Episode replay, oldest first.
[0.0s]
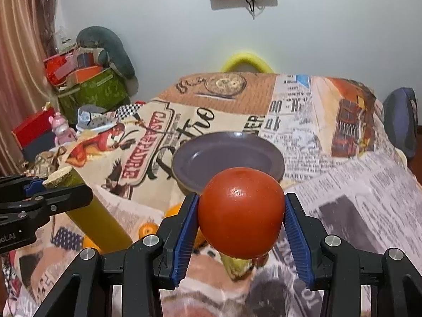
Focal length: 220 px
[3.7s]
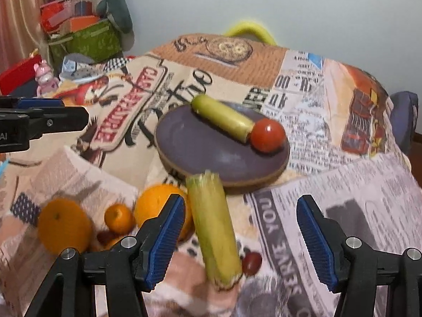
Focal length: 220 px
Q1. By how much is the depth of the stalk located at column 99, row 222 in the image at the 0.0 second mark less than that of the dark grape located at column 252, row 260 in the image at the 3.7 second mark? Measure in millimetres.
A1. 43 mm

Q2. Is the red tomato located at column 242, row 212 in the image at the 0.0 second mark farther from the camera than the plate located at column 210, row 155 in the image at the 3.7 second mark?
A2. Nope

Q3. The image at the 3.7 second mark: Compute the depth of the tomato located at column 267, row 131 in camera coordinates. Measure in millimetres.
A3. About 295 mm

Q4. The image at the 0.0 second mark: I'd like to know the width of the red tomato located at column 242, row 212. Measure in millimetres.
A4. About 44 mm

